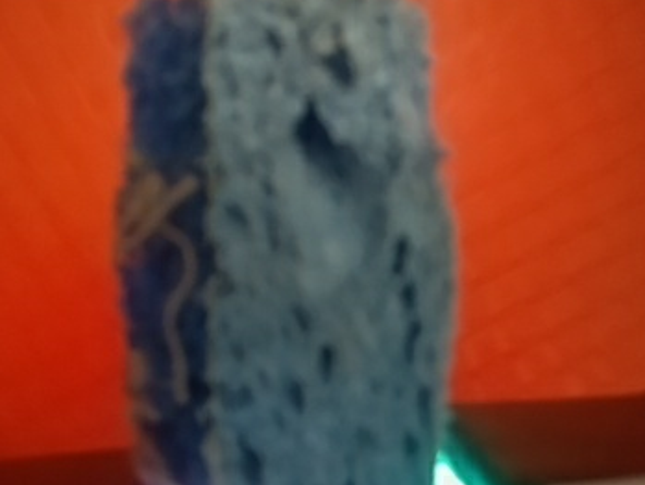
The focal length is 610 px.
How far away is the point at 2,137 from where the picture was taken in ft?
0.373

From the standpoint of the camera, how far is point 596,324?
135 mm

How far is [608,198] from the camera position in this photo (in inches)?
5.21

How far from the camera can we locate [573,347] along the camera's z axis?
13.5 centimetres

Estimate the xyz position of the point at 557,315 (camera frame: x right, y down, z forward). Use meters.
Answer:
(0.052, 0.016, 0.134)

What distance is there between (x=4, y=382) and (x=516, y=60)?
0.122 meters

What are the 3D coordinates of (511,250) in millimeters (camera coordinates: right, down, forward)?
(40, 2, 131)

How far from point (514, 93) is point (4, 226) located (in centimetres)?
10.5

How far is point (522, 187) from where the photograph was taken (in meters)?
0.129

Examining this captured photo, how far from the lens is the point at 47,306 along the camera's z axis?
0.387 feet

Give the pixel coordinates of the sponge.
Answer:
[292,324]

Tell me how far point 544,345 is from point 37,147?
0.113m

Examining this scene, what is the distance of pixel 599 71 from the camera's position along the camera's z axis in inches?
5.08

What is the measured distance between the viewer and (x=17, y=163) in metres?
0.115
